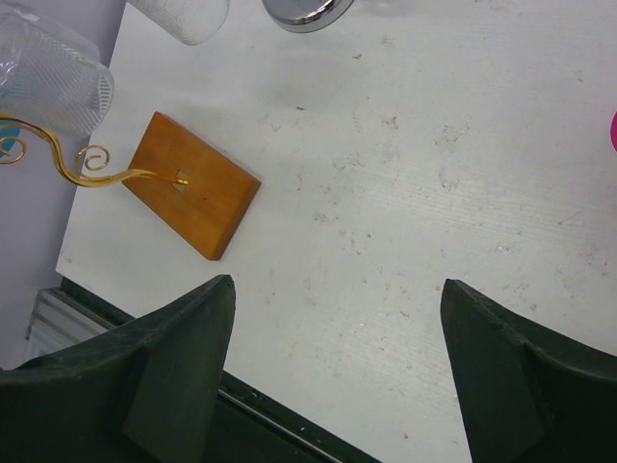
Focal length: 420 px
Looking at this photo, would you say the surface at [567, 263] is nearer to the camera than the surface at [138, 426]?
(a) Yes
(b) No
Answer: (b) No
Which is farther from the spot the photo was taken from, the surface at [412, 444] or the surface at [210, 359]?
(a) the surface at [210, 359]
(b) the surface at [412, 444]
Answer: (b) the surface at [412, 444]
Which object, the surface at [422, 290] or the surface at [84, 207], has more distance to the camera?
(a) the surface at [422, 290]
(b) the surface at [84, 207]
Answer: (b) the surface at [84, 207]
